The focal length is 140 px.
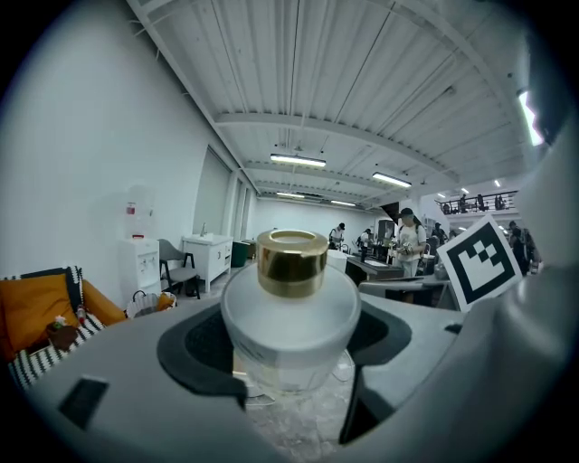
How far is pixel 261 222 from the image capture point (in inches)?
209.22

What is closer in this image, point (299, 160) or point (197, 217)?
point (197, 217)

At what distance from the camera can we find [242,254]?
3218 mm

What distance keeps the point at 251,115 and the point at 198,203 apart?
1799 millimetres

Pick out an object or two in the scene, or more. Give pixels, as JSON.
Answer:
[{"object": "gold cap", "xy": [291, 263]}]

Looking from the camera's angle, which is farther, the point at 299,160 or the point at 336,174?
the point at 336,174

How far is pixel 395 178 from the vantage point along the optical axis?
2.816 metres

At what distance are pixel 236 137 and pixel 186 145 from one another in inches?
51.05

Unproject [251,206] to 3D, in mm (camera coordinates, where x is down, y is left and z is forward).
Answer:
(-820, 1490, 5066)

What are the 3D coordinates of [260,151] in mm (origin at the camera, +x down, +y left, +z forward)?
(-1897, 740, 3077)

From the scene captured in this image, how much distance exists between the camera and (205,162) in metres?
2.277

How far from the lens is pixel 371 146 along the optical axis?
226.8cm

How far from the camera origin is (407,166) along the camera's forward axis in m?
2.588

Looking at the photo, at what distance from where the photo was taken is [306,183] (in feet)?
15.965

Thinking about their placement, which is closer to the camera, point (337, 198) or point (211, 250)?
point (211, 250)

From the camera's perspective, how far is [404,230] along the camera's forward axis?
1617 millimetres

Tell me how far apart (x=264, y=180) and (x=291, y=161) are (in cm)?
250.4

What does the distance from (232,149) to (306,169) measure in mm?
2048
